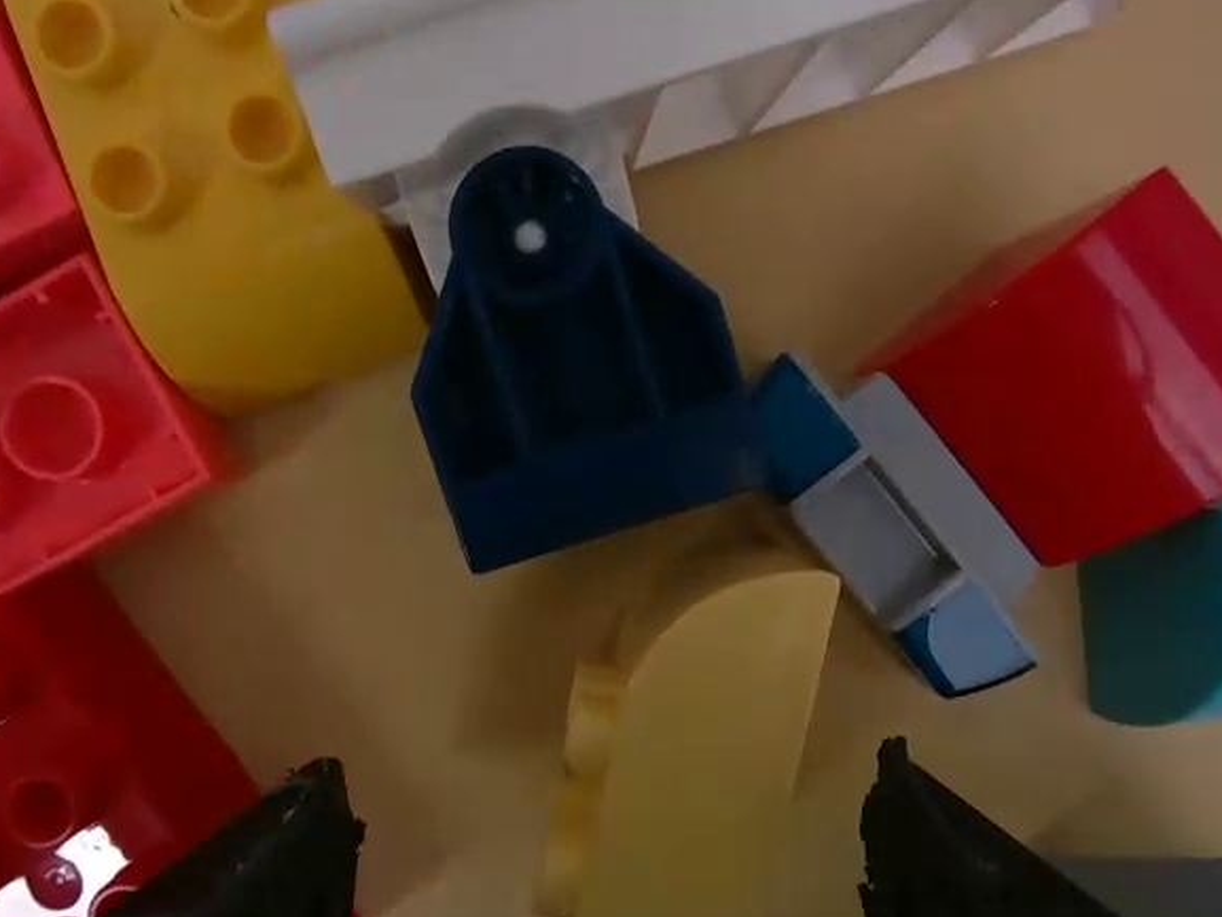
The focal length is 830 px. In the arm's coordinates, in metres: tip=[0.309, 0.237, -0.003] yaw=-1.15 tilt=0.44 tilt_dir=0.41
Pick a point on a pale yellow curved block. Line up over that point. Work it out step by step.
Pale yellow curved block: at (702, 788)
Spot straight below the gripper: (604, 809)
Offset right in the image ≈ 0.010 m
Offset up in the image ≈ 0.005 m
Image right, in the arm's axes = (cos(yaw), sin(yaw)) = (cos(-1.15), sin(-1.15)) = (0.408, -0.913)
Image up, in the arm's axes = (-sin(yaw), cos(yaw)) = (0.913, 0.408)
Move = offset right * image right + offset up * image up = 0.010 * (0.408, -0.913) + 0.005 * (0.913, 0.408) = (0.009, -0.007) m
New position = tip + move = (0.309, 0.237) + (0.009, -0.007) = (0.318, 0.230) m
Length of the move = sqrt(0.009^2 + (-0.007)^2) = 0.011 m
Lined up before moving (within 0.02 m)? 0.011 < 0.02, so yes
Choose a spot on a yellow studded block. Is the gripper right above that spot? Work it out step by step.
Yellow studded block: at (221, 229)
Spot straight below the gripper: (604, 809)
Offset right in the image ≈ -0.043 m
Offset up in the image ≈ 0.066 m
Image right, in the arm's axes = (cos(yaw), sin(yaw)) = (cos(-1.15), sin(-1.15)) = (0.408, -0.913)
Image up, in the arm's axes = (-sin(yaw), cos(yaw)) = (0.913, 0.408)
Move = offset right * image right + offset up * image up = -0.043 * (0.408, -0.913) + 0.066 * (0.913, 0.408) = (0.043, 0.066) m
New position = tip + move = (0.309, 0.237) + (0.043, 0.066) = (0.352, 0.303) m
Length of the move = sqrt(0.043^2 + 0.066^2) = 0.079 m
Lined up (within 0.02 m)? 0.079 >= 0.02, so no
